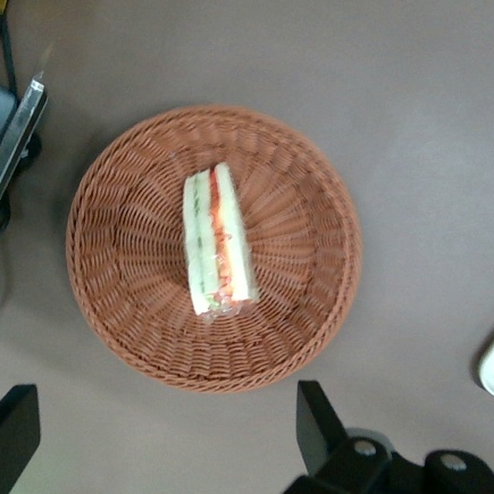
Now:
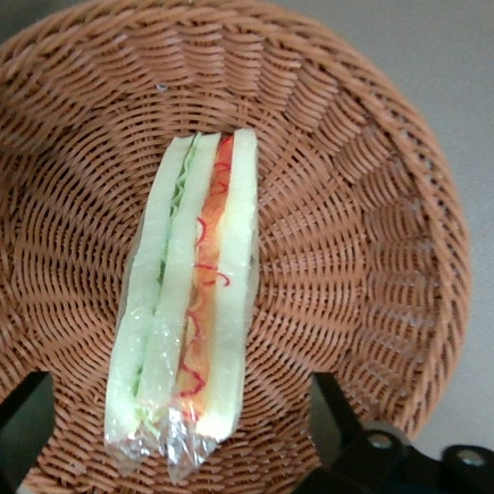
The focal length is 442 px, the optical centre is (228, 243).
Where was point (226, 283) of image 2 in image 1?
[229, 237]
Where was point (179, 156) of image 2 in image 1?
[192, 186]
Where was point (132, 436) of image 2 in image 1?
[207, 310]
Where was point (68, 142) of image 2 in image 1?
[133, 196]
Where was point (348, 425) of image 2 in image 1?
on the gripper
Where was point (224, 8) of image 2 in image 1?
[192, 114]
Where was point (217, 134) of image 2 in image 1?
[207, 170]
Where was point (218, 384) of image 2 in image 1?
[236, 277]
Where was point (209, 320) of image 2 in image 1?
[226, 255]
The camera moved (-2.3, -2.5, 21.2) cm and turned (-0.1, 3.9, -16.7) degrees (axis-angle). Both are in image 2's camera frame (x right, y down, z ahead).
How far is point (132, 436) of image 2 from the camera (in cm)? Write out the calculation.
In image 1: (207, 310)
Lens distortion: small
With the camera's turn undone = (207, 310) rotated by (0.1, -3.9, 16.7) degrees = (159, 296)
Shift in y = 296 - 436 = -140 px
Pixels from centre = 296 - 243 = 53 px
Depth = (focal length × move down - pixels from centre × move ahead) / shift = (442 × (-2.5) - 53 × 21.2) / (-140) = (-1105 - 1123.6) / (-140) = -2228.6 / (-140) = 15.9 cm
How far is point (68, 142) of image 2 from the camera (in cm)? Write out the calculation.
In image 1: (133, 196)
Lens distortion: small
With the camera's turn undone = (133, 196) rotated by (0.1, -3.9, 16.7) degrees = (119, 164)
Shift in x = 119 - 68 = 51 px
Pixels from centre = 119 - 228 = -109 px
Depth = (focal length × move right - pixels from centre × move ahead) / shift = (442 × (-2.3) - (-109) × 21.2) / 51 = (-1016.6 - (-2310.8)) / 51 = 1294.2 / 51 = 25.4 cm
